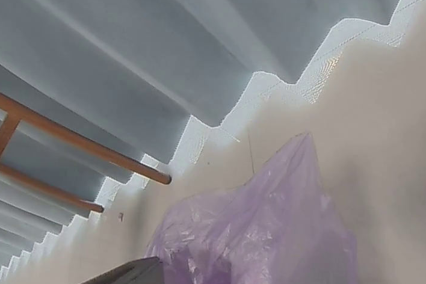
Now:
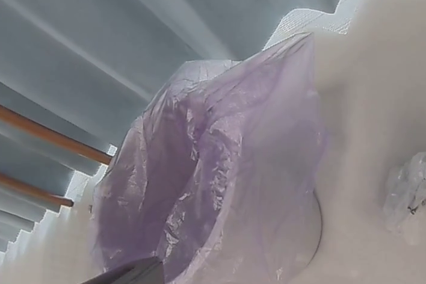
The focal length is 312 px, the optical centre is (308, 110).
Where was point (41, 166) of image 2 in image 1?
[72, 171]
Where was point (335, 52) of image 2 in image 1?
[389, 66]
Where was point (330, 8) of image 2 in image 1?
[384, 19]
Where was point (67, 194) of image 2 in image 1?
[97, 200]
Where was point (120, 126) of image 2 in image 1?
[155, 135]
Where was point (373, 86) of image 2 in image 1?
out of view
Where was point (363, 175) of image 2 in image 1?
[422, 203]
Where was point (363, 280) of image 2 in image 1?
out of view
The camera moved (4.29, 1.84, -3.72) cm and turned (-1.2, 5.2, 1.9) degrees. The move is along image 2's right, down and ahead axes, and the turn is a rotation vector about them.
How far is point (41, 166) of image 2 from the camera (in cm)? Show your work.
In image 1: (72, 171)
Lens distortion: too large to triangulate
Estimated depth ≈ 73.3 cm
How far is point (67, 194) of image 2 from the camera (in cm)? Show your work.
In image 1: (97, 200)
Lens distortion: too large to triangulate
Estimated depth ≈ 82.1 cm
